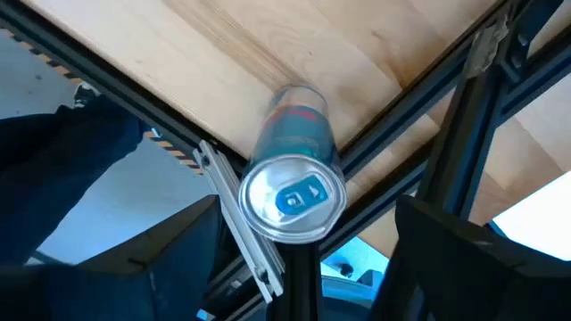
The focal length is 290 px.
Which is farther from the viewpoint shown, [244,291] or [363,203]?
[244,291]

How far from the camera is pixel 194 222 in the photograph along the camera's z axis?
0.078 metres

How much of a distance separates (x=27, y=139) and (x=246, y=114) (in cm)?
68.3

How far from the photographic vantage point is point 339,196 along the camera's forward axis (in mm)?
135

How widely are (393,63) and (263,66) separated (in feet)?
0.346

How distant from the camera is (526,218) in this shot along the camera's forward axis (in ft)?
1.005

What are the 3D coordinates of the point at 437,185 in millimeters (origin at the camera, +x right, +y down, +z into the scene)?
(81, 13, 152)

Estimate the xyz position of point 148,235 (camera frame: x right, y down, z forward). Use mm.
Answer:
(-34, 19, 71)

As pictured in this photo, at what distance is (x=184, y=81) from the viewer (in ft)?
0.827

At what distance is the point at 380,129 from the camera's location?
9.80 inches

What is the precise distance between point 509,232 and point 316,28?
0.302m

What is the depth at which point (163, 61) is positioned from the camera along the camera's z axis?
0.244 m

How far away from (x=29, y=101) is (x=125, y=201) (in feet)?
1.664

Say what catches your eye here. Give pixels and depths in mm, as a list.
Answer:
- teal-and-silver can (294, 182): 132 mm

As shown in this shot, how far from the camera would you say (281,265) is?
9.11 inches

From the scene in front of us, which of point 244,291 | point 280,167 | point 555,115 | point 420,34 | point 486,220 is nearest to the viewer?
point 280,167

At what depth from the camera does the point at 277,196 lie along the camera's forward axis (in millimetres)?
136

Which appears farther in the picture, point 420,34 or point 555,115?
point 555,115
